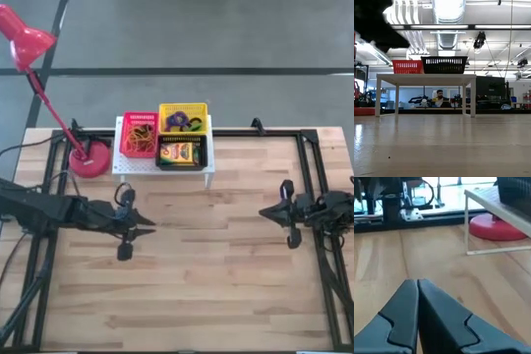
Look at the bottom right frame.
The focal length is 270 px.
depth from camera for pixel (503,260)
56 centimetres

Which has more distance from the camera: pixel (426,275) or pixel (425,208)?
pixel (425,208)

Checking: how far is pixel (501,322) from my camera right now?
39 centimetres

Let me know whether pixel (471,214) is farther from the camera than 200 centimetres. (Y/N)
N

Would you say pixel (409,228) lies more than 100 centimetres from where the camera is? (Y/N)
N

